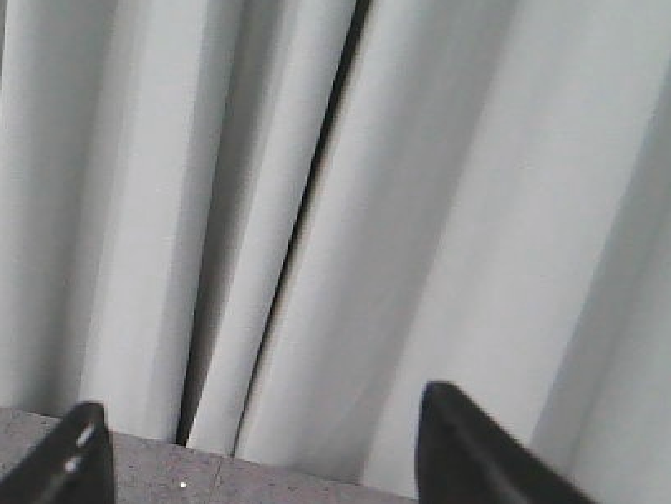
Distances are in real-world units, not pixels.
The direct distance between the point at (101, 436) and the point at (95, 164) works out to 58.7cm.
From the viewpoint of this photo, the point at (101, 436) is 9.9cm away.
The range from the camera to the point at (37, 420) is 69.3cm.
The picture puts the point at (535, 403) at a depth of 67.9cm.
In this image, the depth of the point at (130, 188) is roughly 63.9cm.
Relative to the camera, the point at (95, 164) sits at a depth of 65.3cm.
